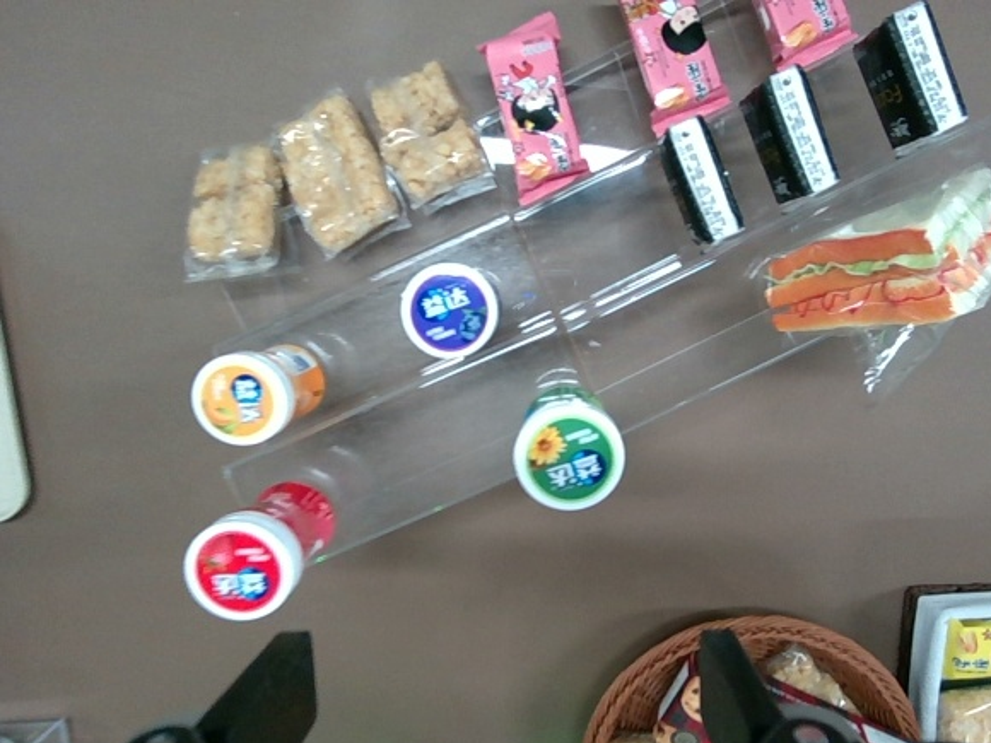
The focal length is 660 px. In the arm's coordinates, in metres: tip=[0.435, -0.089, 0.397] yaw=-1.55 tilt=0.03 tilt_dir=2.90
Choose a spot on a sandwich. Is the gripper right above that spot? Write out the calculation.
Sandwich: pixel (925, 260)
Spot straight below the gripper: (538, 463)
Gap right in the picture: about 0.177 m
Gap up in the picture: about 0.094 m
Picture right, in the arm's axes = (cos(yaw), sin(yaw)) = (cos(-1.55), sin(-1.55)) = (0.021, -1.000)
Picture up, in the arm's axes = (-sin(yaw), cos(yaw)) = (1.000, 0.021)
Move = gap right * picture right + gap up * picture up = 0.177 * (0.021, -1.000) + 0.094 * (1.000, 0.021) = (0.098, -0.175) m
New position = tip + move = (0.435, -0.089) + (0.098, -0.175) = (0.533, -0.264) m
Length of the move = sqrt(0.098^2 + (-0.175)^2) = 0.201 m
Lined up (within 0.02 m)? 0.201 >= 0.02, so no
